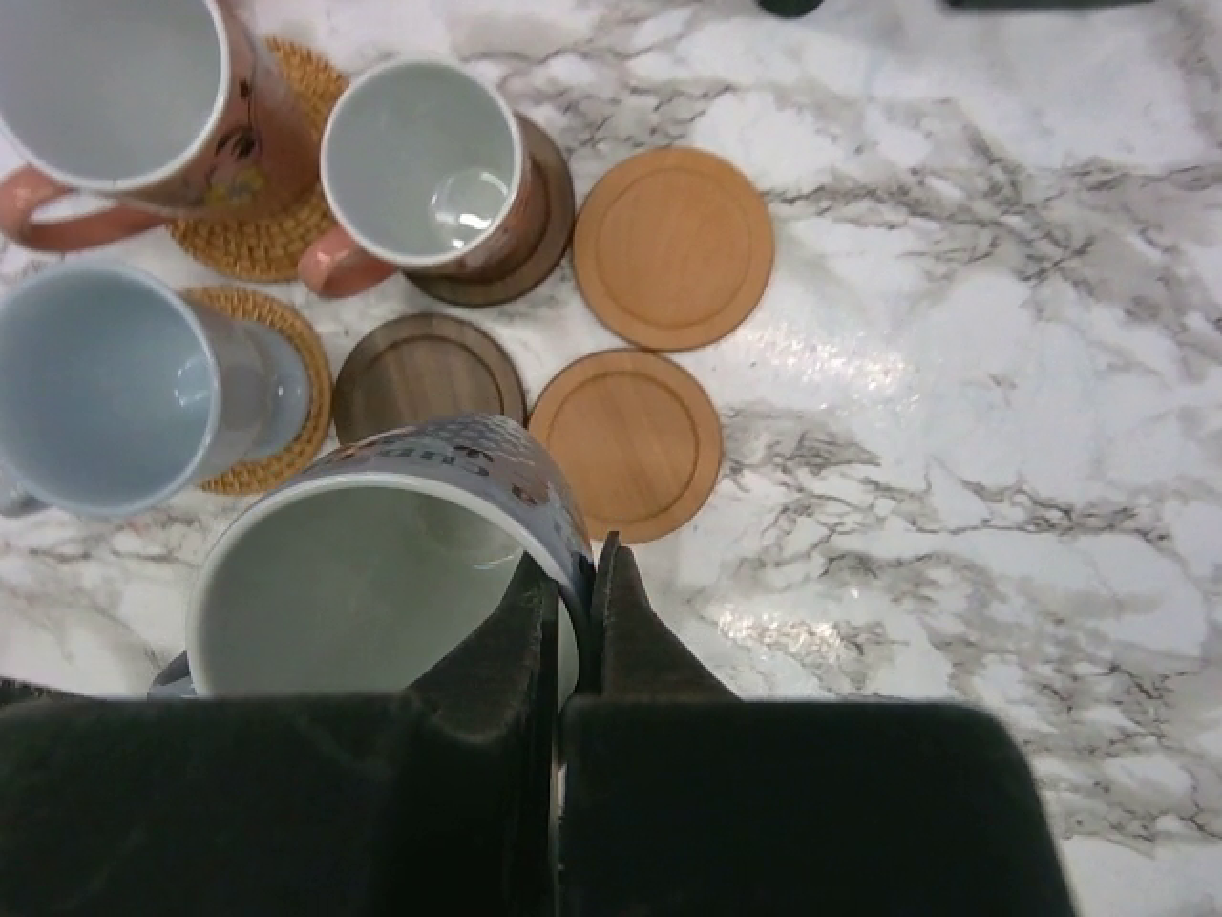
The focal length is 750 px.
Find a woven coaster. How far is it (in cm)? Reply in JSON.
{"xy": [249, 249], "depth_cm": 34.1}
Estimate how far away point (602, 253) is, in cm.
33.7
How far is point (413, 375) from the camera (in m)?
0.34
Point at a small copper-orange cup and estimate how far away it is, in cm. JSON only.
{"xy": [434, 190], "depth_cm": 32.9}
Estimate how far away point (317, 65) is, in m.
0.33
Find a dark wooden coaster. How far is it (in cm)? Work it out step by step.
Pixel: (422, 367)
Edge pixels: (336, 383), (511, 364)
Span in pixels = √((511 - 336)² + (383 - 364)²) = 176 px
True span ≈ 8.2 cm
Distance from the camera = focal length · true span / span in pixels = 750 · 8.2 / 176 = 34.9 cm
